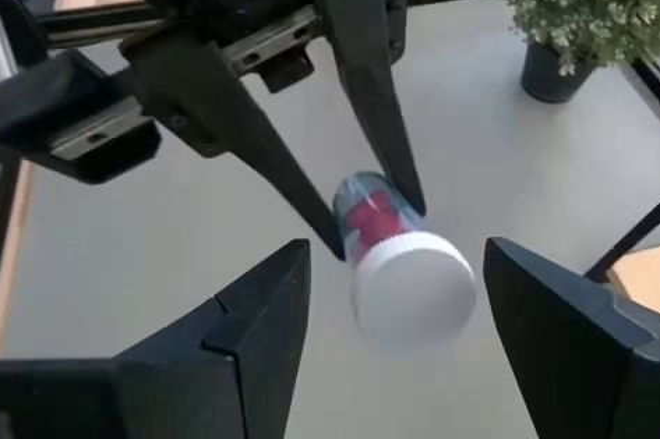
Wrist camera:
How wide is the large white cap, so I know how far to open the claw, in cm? 2.3
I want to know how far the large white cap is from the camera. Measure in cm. 8.3
